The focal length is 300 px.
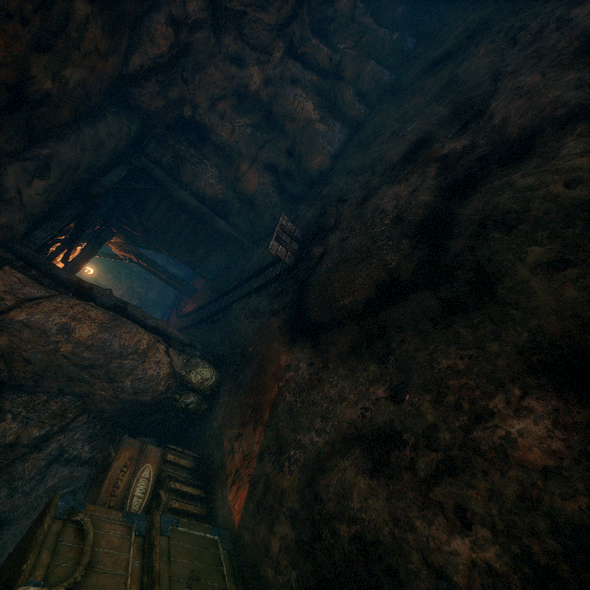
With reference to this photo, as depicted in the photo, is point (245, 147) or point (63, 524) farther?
point (245, 147)

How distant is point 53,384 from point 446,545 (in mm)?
5943

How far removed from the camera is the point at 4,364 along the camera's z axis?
183 inches

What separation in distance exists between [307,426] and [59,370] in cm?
435

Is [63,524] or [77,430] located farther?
[77,430]

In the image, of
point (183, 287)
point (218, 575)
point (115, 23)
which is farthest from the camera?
point (183, 287)

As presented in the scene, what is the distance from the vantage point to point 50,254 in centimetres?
777

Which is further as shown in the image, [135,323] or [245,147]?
[245,147]

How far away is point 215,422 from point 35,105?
232 inches

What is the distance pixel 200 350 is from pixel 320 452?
483 centimetres

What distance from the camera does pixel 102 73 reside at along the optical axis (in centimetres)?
548

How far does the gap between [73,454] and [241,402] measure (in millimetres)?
3206

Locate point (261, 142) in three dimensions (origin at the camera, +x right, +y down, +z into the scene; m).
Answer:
(-1.03, -4.66, 9.01)

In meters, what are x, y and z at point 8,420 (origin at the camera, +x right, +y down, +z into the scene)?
(-4.46, 1.96, 4.60)

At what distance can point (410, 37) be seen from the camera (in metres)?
9.31

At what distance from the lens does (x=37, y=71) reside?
4.20m

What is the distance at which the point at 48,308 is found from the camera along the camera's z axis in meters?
4.82

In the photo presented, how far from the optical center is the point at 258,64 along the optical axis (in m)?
8.28

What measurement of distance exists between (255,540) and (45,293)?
197 inches

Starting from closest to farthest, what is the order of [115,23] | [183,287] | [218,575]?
[218,575] → [115,23] → [183,287]

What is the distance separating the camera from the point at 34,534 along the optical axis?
2.23m

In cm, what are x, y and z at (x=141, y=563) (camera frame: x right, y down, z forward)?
(-128, 224, 246)

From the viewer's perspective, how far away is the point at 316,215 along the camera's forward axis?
23.1 ft
